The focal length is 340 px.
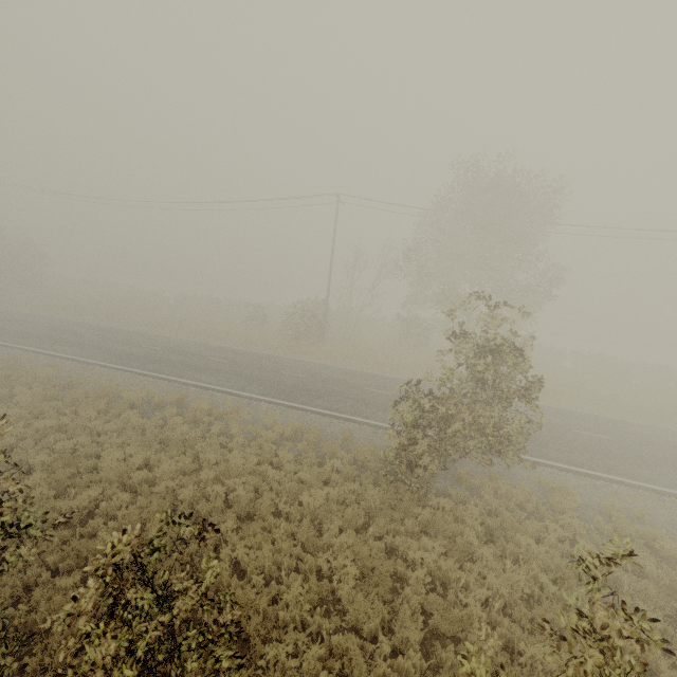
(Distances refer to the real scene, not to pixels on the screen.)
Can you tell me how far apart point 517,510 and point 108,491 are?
11565mm

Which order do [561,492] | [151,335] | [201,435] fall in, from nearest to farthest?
[561,492] → [201,435] → [151,335]

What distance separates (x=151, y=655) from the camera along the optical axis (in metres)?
3.31

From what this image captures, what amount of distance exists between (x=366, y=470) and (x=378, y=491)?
1502mm

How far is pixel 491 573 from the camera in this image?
7355mm

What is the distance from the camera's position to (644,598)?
7.48m

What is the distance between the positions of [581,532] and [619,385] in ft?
75.0

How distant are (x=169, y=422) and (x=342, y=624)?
9.57 meters

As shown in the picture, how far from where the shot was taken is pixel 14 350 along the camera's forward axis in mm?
19531

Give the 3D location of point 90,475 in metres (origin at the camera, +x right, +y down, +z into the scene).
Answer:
(-7.24, 4.00, 9.88)

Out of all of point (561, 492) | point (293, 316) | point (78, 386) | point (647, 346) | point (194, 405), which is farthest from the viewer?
point (647, 346)

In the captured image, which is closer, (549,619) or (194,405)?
(549,619)

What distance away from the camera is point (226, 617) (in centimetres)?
382

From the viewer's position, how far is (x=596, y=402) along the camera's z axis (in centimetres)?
2066

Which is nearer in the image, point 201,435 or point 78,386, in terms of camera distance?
point 201,435

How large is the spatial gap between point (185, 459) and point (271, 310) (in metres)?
29.6

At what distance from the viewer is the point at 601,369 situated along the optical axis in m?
28.3

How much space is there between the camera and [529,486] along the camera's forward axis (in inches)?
420

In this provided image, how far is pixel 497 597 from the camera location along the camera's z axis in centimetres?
684

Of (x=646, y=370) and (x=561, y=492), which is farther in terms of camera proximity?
(x=646, y=370)

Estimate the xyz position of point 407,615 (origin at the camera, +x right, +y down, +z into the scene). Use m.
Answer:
(1.31, 5.23, 6.39)
